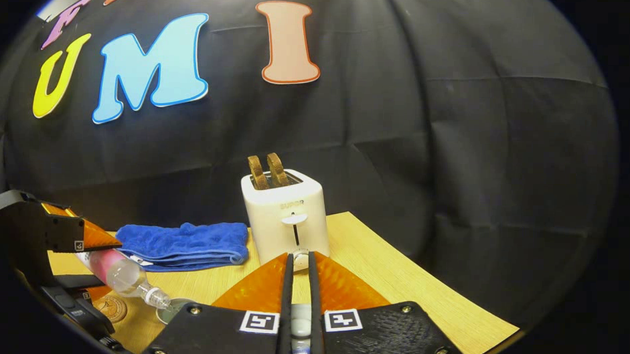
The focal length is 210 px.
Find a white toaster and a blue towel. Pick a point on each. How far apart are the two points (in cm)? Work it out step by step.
White toaster: pixel (286, 215), depth ≈ 29.7 cm
Blue towel: pixel (185, 248), depth ≈ 35.3 cm
Offset across the image ≈ 23.5 cm
Depth offset = 35.3 − 29.7 = 5.6 cm
Distance = √(offset across the image² + depth offset²) = √(23.5² + 5.6²) = 24.2 cm
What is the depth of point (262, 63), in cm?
48.5
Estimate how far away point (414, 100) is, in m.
0.456
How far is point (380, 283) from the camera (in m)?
0.250
